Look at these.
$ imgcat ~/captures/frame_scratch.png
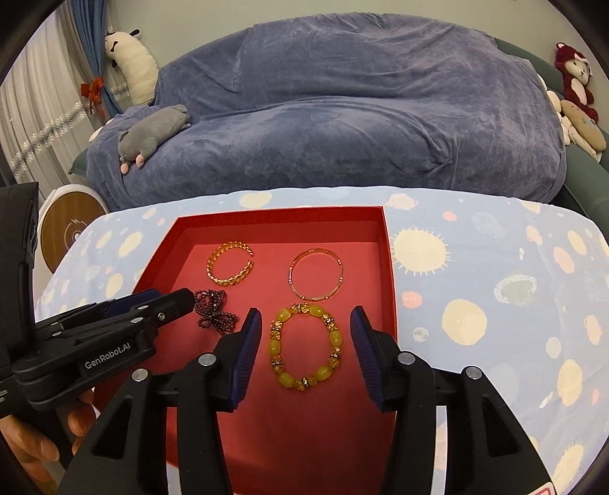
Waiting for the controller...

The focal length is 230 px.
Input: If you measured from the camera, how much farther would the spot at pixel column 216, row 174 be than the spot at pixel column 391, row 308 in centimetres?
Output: ~61.2 centimetres.
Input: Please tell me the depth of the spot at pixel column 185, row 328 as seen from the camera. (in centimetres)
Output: ~21.3 centimetres.
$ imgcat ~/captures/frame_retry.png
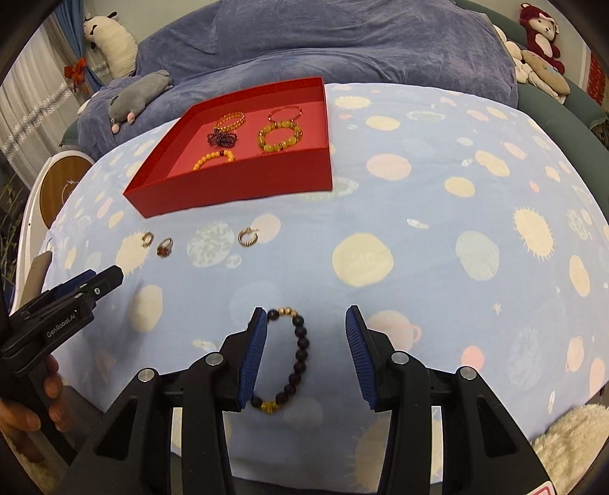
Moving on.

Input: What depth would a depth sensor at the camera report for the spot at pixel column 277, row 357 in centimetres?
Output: ~14.7 centimetres.
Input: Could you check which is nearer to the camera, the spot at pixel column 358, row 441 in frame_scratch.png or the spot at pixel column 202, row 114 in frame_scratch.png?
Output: The spot at pixel column 358, row 441 in frame_scratch.png.
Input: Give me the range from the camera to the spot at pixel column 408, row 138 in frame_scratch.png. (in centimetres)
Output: ~60.7 centimetres.
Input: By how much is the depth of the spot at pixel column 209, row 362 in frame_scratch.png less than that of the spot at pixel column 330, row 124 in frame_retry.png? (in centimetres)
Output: 21.8 centimetres.
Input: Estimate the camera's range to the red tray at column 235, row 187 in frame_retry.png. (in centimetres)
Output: ~21.5 centimetres.
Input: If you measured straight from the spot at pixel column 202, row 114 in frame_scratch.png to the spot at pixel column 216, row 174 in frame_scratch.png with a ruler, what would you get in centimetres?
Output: ~66.1 centimetres.
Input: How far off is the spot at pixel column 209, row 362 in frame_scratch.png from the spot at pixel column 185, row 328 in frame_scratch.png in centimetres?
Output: ~17.0 centimetres.
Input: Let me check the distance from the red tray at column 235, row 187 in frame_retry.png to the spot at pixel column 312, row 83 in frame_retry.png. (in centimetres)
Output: ~25.0 centimetres.
